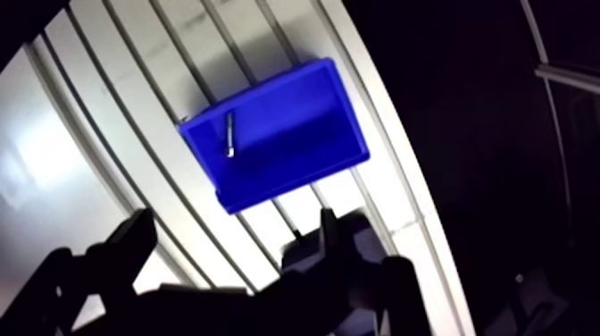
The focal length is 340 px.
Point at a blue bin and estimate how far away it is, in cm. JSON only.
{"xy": [298, 140], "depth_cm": 37.9}
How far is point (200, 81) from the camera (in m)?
0.36
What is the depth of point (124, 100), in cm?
35.9
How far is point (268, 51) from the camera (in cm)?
34.4
